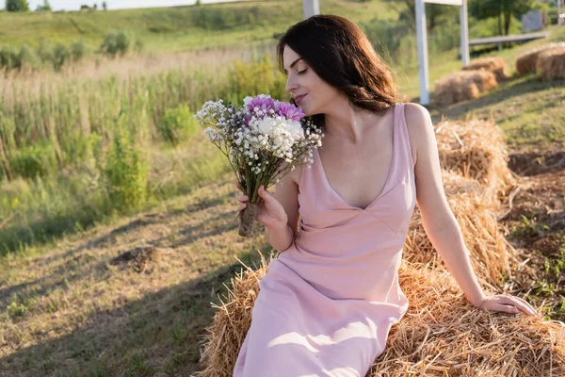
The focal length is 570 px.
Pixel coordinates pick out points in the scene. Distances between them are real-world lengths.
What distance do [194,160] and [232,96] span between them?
3.14 meters

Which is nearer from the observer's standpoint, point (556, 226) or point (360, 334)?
point (360, 334)

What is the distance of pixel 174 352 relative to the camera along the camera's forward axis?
10.9 ft

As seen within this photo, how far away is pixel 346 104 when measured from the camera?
2.31 meters

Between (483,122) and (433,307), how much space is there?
129 inches

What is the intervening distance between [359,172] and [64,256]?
3740 millimetres

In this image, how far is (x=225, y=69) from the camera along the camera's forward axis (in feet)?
35.6

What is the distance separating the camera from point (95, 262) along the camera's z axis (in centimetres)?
483

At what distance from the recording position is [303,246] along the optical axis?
2.31m

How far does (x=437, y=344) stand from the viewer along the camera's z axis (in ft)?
6.93

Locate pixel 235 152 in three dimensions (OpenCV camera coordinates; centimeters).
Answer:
(-17, -13, 210)

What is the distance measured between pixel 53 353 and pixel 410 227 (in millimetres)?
2331

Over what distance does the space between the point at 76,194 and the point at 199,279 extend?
10.9ft

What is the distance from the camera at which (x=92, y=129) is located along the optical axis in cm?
859

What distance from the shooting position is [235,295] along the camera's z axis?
2715 mm

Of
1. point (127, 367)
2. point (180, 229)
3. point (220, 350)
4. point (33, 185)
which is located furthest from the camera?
point (33, 185)

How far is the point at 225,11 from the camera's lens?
53938 mm

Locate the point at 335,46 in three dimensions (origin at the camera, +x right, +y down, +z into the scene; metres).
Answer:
(0.20, -0.54, 2.16)

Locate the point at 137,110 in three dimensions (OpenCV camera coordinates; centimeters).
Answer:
(-213, -113, 827)

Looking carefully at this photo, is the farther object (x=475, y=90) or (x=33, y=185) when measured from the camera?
(x=475, y=90)

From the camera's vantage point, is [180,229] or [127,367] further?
[180,229]

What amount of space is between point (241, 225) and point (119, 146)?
13.6 ft

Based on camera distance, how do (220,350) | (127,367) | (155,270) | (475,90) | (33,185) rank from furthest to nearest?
(475,90), (33,185), (155,270), (127,367), (220,350)
